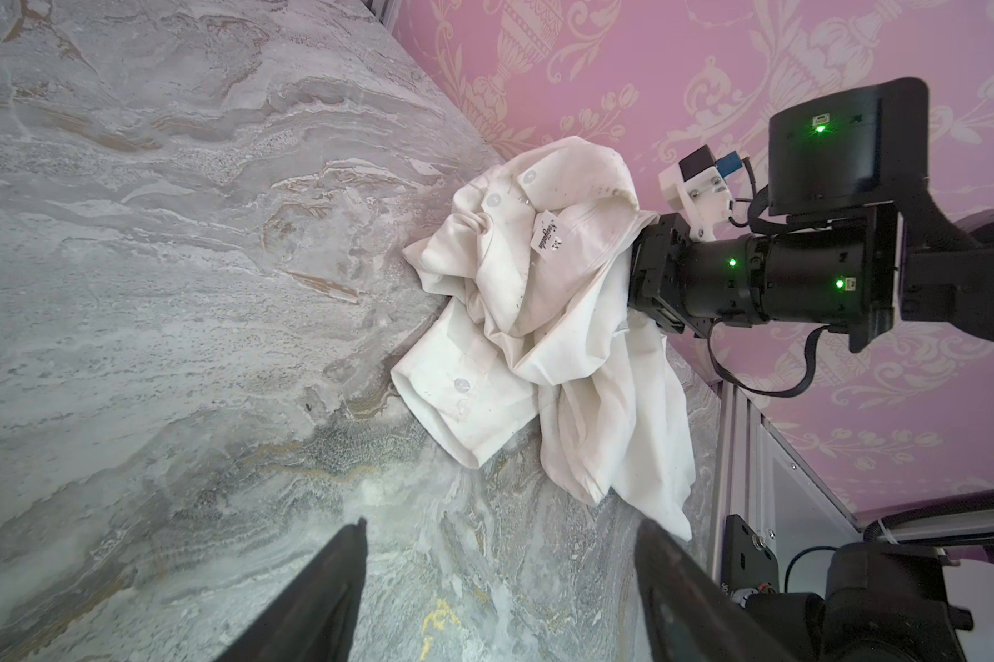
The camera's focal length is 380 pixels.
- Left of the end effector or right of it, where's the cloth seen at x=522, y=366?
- Right
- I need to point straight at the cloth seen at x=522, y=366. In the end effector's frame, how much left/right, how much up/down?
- 1.8 cm to the right and 6.2 cm down
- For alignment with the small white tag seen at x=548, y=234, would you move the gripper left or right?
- Right
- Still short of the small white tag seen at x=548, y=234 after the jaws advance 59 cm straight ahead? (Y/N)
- N
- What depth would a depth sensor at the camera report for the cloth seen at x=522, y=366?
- Approx. 27.8 cm
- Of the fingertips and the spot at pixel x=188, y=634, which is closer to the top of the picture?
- The fingertips
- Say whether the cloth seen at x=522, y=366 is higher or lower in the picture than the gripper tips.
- Higher
